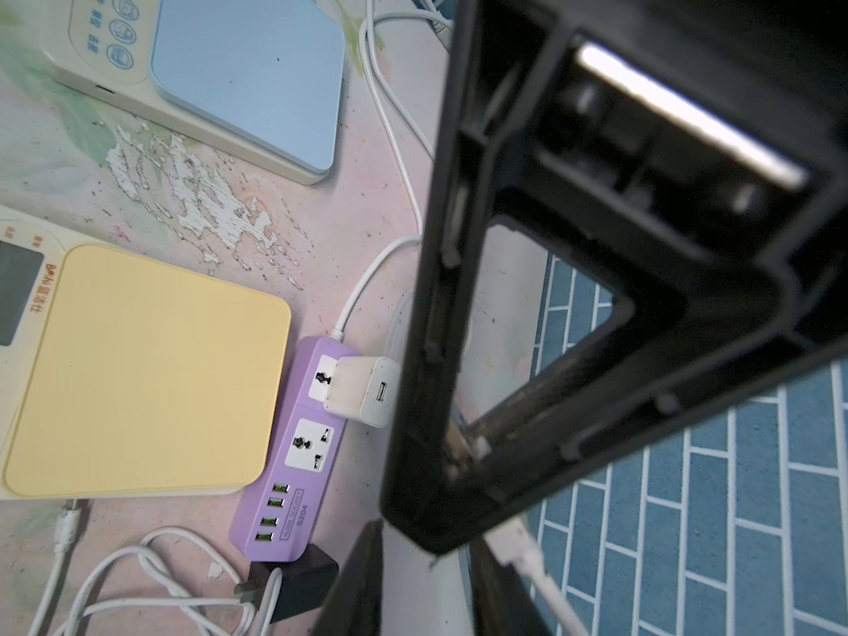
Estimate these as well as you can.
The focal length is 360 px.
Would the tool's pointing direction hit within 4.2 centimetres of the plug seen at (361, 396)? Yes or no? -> no
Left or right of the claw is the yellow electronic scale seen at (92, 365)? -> left
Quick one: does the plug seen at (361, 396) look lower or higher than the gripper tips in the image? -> higher
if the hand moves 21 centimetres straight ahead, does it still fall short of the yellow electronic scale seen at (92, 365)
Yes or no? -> no
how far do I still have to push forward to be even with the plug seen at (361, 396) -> roughly 15.0 centimetres
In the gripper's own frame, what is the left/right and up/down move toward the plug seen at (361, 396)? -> left 4.2 centimetres, down 6.9 centimetres
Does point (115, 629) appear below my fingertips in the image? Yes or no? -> yes
